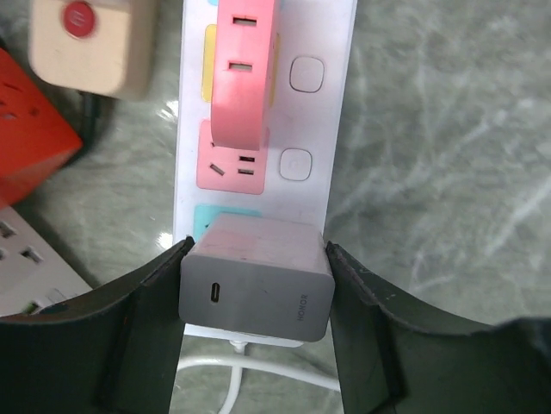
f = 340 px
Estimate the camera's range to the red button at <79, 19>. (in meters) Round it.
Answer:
0.15 m.
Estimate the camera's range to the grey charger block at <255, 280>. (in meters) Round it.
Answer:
0.11 m.
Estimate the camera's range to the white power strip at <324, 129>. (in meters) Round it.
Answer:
0.16 m.
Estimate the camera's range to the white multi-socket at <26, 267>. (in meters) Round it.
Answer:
0.18 m.
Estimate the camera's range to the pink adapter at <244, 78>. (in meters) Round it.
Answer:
0.12 m.
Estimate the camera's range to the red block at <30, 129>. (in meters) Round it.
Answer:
0.16 m.
